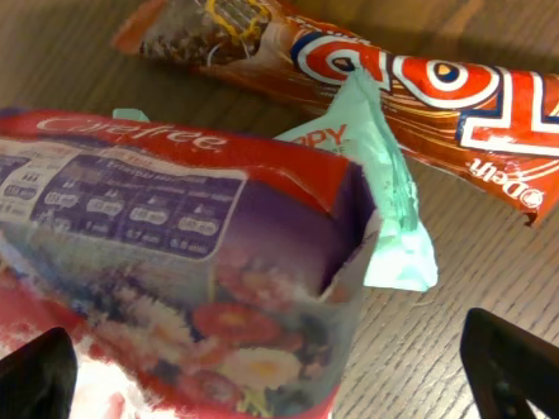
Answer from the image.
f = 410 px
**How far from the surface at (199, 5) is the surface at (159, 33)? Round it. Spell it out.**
Two centimetres

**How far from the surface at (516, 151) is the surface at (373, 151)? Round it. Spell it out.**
Five centimetres

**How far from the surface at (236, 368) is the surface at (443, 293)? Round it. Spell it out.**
Eleven centimetres

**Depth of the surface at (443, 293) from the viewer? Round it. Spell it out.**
Seventeen centimetres

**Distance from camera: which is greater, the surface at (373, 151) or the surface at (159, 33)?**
The surface at (159, 33)

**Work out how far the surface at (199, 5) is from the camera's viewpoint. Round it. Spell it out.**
Fifteen centimetres

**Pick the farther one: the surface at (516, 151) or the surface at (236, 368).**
The surface at (516, 151)

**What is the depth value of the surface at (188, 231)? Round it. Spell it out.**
Eight centimetres

